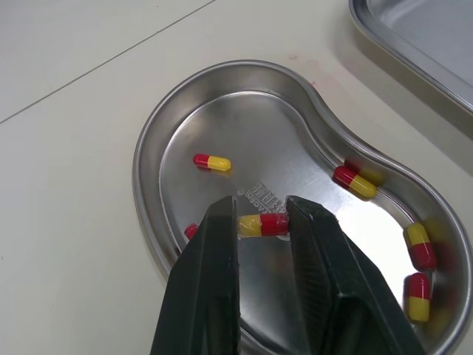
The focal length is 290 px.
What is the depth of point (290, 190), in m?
0.154
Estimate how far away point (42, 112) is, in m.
0.213
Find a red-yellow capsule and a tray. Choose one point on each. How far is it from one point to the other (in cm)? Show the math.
Red-yellow capsule: pixel (345, 177), depth ≈ 14.5 cm
Tray: pixel (250, 112), depth ≈ 17.7 cm
Offset in the image plane ≈ 6.1 cm
Depth offset = 17.7 − 14.5 = 3.2 cm
Total distance = √(offset in the image plane² + depth offset²) = √(6.1² + 3.2²) = 6.9 cm
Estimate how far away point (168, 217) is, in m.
0.157
